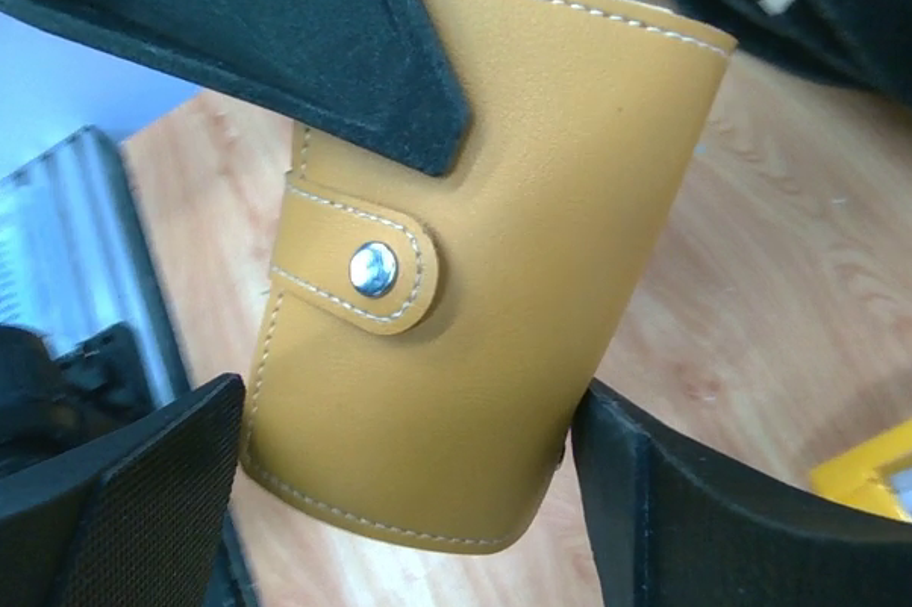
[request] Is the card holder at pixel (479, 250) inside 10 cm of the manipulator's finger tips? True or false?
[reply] true
